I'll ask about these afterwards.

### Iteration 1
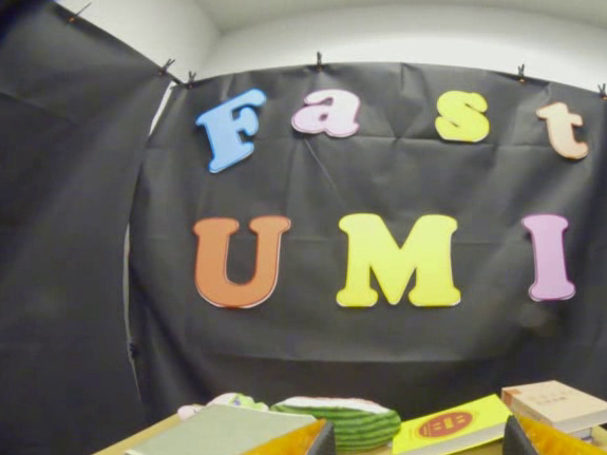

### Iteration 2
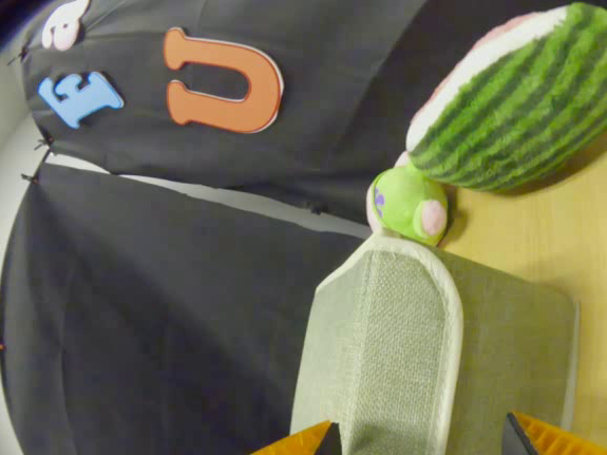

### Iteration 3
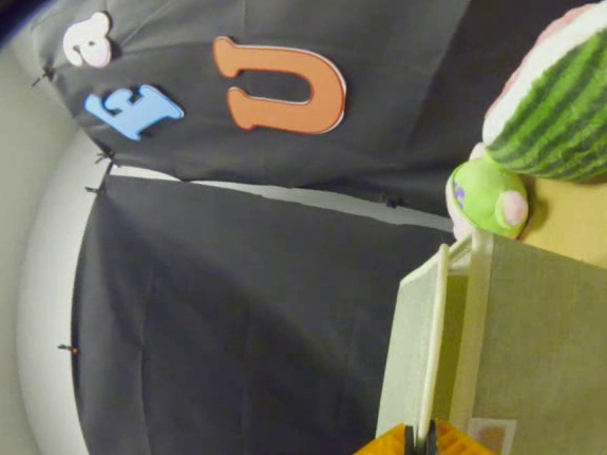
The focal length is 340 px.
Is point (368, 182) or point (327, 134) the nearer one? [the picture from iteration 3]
point (327, 134)

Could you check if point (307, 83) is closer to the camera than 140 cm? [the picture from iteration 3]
yes

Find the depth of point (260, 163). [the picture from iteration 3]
about 103.8 cm

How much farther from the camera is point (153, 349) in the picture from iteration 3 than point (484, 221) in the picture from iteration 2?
65.0 cm

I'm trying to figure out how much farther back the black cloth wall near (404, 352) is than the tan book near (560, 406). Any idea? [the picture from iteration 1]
about 39.4 cm

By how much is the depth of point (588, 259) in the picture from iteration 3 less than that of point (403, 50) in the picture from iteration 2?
22.1 cm

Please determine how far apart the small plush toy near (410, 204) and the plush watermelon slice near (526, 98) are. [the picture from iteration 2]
about 24.2 cm

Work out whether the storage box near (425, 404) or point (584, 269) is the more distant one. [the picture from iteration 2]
point (584, 269)

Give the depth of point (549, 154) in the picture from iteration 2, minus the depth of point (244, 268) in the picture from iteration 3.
-79.7 cm

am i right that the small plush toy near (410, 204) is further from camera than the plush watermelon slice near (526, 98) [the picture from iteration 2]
yes

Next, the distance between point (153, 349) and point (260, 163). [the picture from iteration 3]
about 78.2 cm

